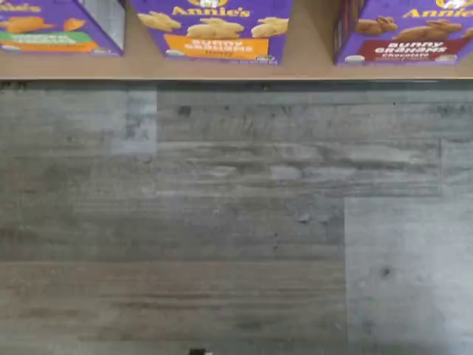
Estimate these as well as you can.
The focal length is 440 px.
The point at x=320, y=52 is 69 mm above the floor.
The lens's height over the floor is 589 mm.
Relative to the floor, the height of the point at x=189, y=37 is 152 mm.
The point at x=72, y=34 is 142 mm above the floor.
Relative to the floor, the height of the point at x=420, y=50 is 124 mm.
